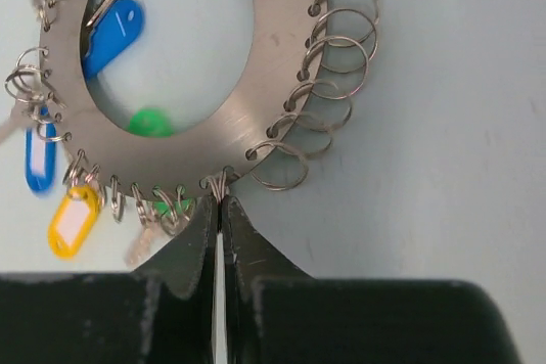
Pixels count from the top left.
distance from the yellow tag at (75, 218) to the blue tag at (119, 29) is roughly 4.0 inches
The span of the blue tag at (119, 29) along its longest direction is 1.8 inches.
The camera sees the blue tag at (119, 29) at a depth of 7.7 inches.
